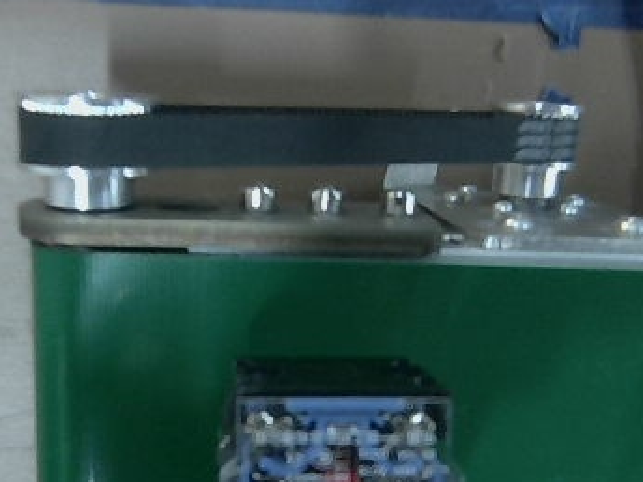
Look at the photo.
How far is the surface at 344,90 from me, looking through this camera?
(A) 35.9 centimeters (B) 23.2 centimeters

(B) 23.2 centimeters

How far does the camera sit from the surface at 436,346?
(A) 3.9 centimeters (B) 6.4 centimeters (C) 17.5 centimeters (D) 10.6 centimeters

(C) 17.5 centimeters

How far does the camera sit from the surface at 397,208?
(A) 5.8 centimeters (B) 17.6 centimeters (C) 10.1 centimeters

(B) 17.6 centimeters

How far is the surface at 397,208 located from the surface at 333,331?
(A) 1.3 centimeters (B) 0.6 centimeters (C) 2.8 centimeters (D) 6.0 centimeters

(C) 2.8 centimeters

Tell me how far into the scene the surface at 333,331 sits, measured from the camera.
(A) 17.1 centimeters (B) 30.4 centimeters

(A) 17.1 centimeters

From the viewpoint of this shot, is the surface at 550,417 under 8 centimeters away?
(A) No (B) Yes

(A) No

